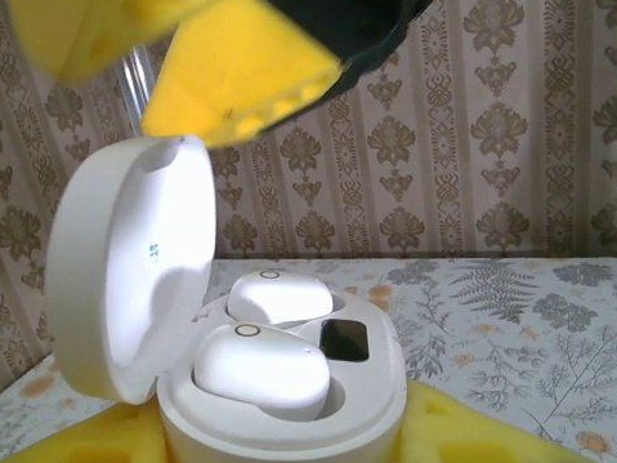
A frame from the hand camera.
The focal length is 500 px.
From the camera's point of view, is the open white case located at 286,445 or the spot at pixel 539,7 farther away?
spot at pixel 539,7

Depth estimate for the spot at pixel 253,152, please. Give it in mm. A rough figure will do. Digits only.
805

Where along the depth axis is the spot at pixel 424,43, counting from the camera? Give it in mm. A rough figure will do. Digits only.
657

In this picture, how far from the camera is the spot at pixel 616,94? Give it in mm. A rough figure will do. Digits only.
610

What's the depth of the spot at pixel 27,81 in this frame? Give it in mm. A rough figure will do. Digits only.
640

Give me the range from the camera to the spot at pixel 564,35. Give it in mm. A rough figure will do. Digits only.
604

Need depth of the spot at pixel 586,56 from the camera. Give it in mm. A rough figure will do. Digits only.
604

